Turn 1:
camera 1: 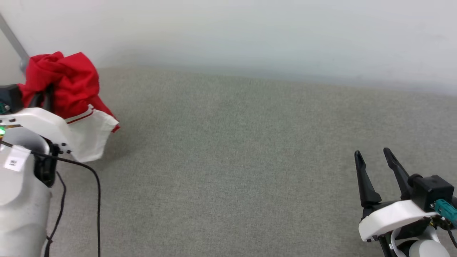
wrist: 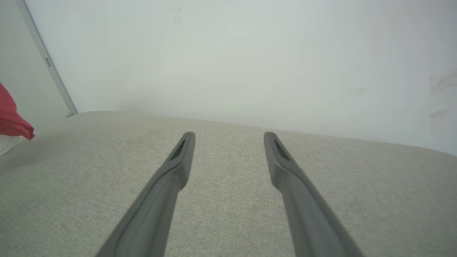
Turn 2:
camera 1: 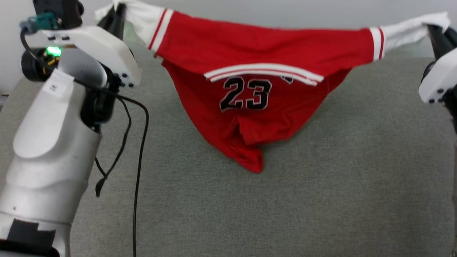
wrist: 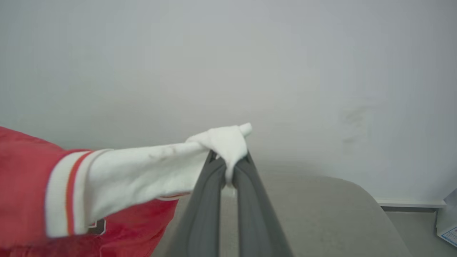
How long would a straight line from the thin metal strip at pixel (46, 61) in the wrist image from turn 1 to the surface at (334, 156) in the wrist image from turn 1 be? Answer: 46.7 in.
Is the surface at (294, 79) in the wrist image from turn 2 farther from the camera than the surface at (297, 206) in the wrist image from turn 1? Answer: Yes.
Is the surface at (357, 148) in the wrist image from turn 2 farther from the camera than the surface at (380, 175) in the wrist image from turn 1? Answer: Yes.
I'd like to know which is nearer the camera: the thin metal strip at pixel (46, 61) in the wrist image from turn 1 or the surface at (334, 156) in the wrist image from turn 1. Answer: The surface at (334, 156) in the wrist image from turn 1.
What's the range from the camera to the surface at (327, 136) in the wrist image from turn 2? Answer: 21.1 in.
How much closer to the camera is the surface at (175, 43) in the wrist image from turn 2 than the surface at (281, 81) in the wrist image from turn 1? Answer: 3.9 in.
